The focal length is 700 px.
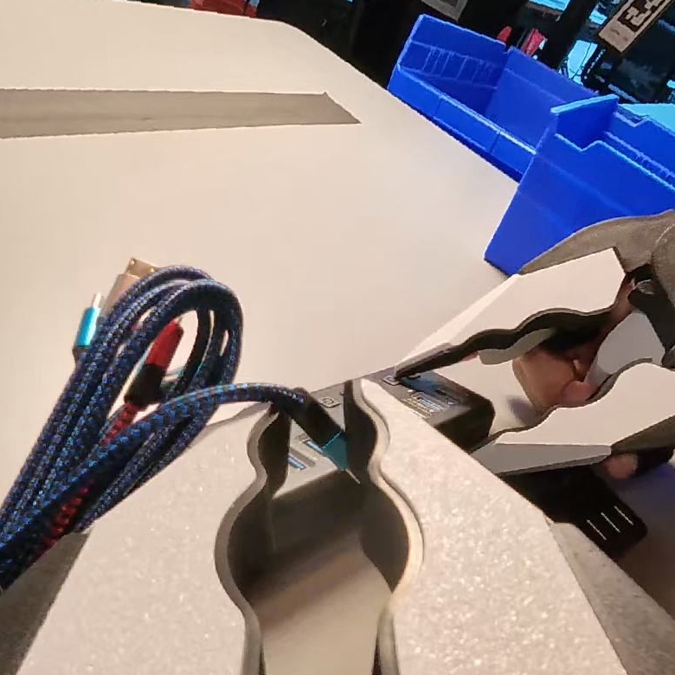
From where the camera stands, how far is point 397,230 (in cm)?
49.7

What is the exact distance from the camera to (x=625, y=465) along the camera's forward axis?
31.4 cm

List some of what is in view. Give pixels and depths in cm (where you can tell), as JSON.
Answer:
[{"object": "blue braided cable", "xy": [65, 498]}, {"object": "long black hub", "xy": [442, 400], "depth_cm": 29.0}]

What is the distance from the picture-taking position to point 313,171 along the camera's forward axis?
20.22 inches

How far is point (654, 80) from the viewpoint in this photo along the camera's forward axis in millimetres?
4860

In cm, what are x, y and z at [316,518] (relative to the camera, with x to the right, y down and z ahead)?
(-0.8, 6.8, 24.6)

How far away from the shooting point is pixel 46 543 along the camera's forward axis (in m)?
0.120

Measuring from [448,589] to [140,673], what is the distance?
3.7 centimetres

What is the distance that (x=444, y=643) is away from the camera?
73 millimetres

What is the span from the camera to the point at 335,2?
2.505 metres

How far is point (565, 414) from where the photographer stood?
0.901ft

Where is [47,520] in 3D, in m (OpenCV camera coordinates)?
(-0.052, 0.034, 0.119)
